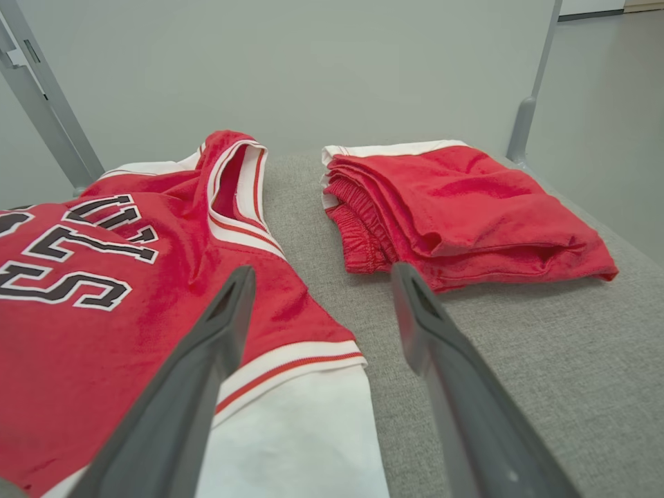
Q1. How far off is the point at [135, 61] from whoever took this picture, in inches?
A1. 22.0 in.

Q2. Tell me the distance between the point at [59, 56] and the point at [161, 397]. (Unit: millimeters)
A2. 720 mm.

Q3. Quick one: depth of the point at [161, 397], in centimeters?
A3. 6.2 cm.

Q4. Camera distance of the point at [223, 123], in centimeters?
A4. 66.1 cm.

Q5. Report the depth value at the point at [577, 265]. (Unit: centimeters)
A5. 20.6 cm.

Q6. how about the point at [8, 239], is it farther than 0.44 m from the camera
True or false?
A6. False.

